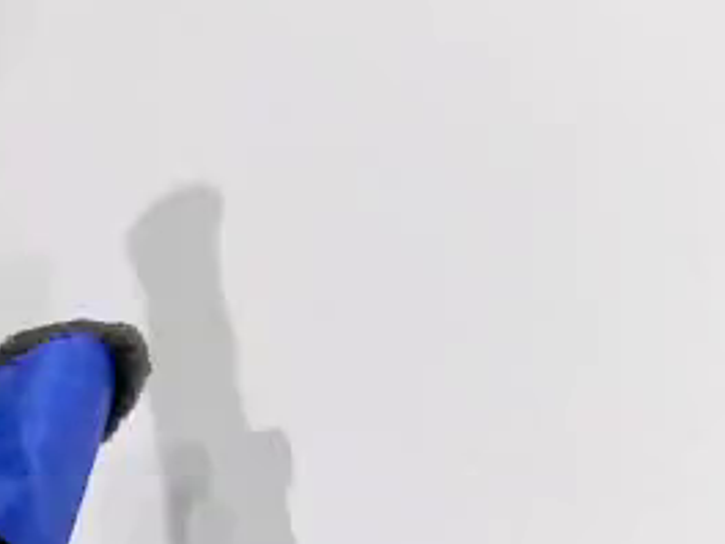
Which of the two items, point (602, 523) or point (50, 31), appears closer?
point (602, 523)

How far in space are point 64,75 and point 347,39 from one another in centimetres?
6.4

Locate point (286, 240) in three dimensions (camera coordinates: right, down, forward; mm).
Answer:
(-11, -4, 174)

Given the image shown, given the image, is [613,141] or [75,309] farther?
[75,309]

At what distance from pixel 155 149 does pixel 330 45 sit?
0.122 ft

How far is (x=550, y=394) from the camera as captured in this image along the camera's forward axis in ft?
0.484

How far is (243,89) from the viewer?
18.3cm

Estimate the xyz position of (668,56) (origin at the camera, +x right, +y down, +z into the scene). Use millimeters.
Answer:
(34, -24, 143)

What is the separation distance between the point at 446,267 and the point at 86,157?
0.248 ft

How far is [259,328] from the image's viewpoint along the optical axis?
17.6cm

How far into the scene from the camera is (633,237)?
14.4 centimetres

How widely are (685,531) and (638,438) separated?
0.011 metres

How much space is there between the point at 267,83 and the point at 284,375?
43 mm

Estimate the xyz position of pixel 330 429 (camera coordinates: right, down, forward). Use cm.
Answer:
(-0.4, 2.1, 16.6)

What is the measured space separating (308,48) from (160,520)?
0.073 meters

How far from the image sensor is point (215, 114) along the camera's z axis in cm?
18.6

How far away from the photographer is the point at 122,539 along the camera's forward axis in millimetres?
189

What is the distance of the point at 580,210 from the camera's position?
14.8cm

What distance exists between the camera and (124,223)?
7.73 inches

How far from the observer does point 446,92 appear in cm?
16.1
